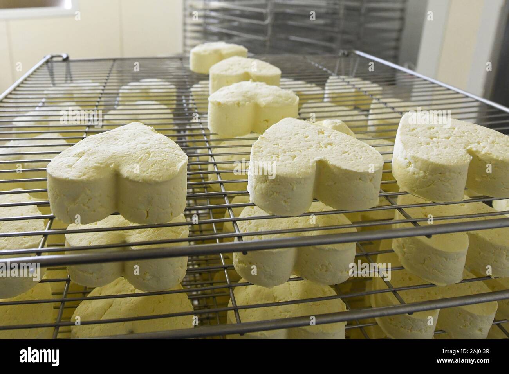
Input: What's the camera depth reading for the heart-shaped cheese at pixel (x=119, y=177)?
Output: About 46.2 cm.
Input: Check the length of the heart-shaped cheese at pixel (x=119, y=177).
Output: About 9.8 cm.
